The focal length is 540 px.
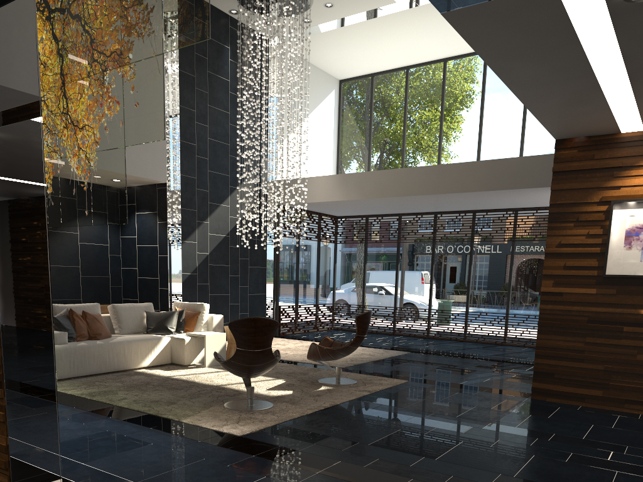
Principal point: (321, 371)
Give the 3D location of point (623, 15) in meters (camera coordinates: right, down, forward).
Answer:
(1.71, -2.01, 3.06)

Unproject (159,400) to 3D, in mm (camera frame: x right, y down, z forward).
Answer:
(-1658, 298, 5551)

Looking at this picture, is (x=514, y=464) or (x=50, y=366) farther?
(x=514, y=464)

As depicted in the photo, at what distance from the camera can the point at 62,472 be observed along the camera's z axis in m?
3.51

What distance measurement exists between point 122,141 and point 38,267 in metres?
1.48

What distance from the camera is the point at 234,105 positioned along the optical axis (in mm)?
10165

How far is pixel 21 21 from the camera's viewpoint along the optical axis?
2.93 metres

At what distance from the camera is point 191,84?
927 centimetres

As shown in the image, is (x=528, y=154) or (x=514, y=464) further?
(x=528, y=154)

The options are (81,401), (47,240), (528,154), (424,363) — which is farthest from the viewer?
(528,154)

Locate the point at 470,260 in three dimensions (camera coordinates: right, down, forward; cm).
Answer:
(320, -238, 1163)

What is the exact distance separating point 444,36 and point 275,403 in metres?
8.82

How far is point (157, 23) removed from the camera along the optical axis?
147 inches

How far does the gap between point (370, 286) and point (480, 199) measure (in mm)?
3767

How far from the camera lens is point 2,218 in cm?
297

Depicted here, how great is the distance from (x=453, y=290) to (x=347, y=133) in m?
4.62

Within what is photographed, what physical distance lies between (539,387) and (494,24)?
394cm

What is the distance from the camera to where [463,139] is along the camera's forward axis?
37.5 ft

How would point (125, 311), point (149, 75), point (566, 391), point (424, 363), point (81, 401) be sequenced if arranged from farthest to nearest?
point (424, 363) > point (125, 311) > point (566, 391) > point (81, 401) > point (149, 75)

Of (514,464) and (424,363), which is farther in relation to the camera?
(424,363)

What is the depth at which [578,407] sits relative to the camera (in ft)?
19.1

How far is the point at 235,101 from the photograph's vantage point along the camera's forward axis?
10.2m

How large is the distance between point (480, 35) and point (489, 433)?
2.98 m
